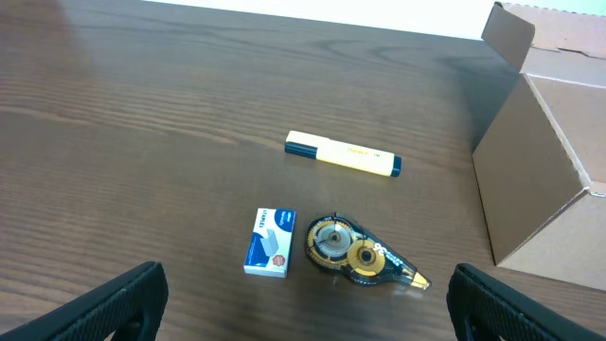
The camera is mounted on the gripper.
- the highlighter at [310, 146] left-right offset: Right by 0.005 m
- tool tip to the highlighter at [310, 146] along axis: 0.217 m
